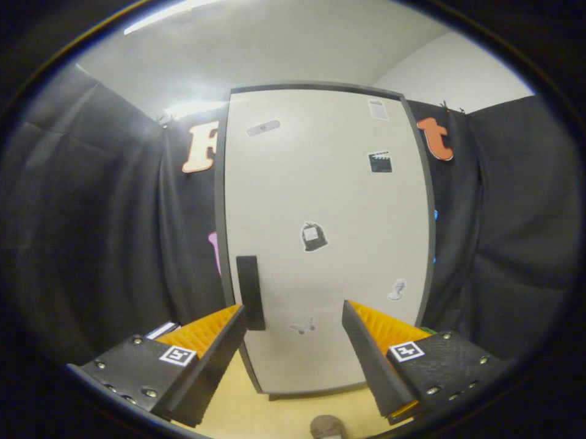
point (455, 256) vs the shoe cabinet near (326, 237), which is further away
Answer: point (455, 256)
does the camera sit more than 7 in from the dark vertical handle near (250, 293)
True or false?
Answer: true
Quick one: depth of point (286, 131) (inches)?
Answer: 12.5 in
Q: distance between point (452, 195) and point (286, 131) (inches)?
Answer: 31.8 in
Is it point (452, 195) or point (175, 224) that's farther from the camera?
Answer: point (175, 224)
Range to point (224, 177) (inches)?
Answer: 12.6 in
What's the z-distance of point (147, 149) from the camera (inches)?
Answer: 30.4 in
